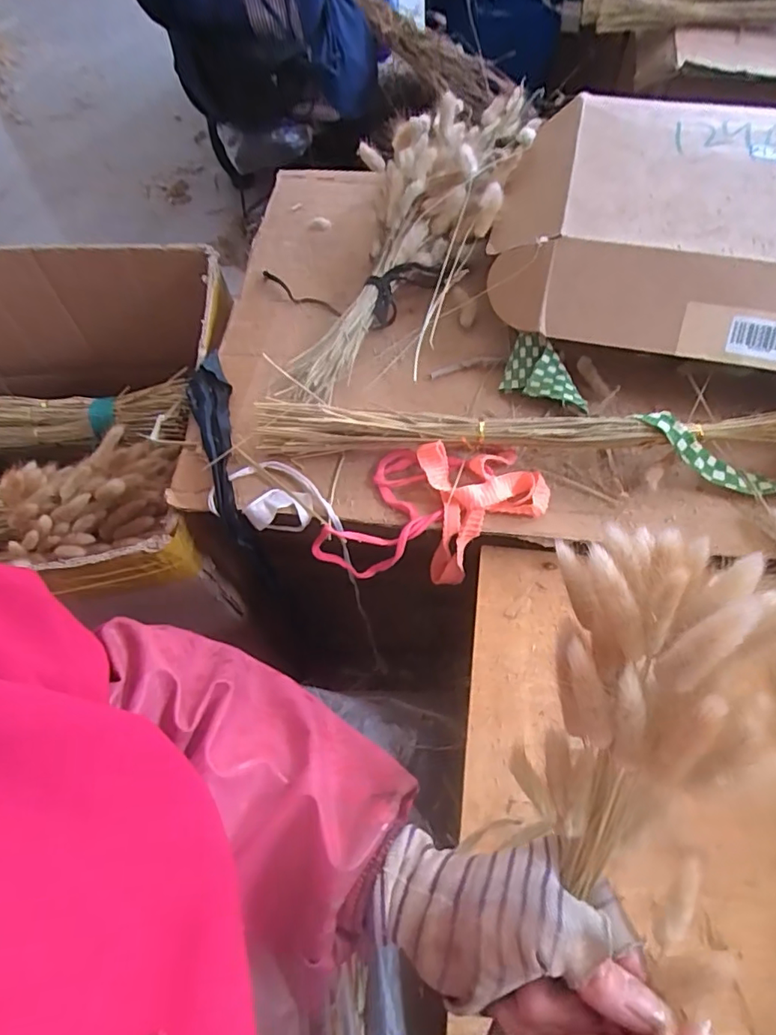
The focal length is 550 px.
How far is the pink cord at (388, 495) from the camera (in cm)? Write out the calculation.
Opposite edges: (415, 452), (320, 561)
Real size ≈ 11.9 cm
Size in pixels = √((415 - 320)² + (561 - 452)²) = 145 px
Distance = focal length · real size / size in pixels = 550 · 11.9 / 145 = 45.1 cm
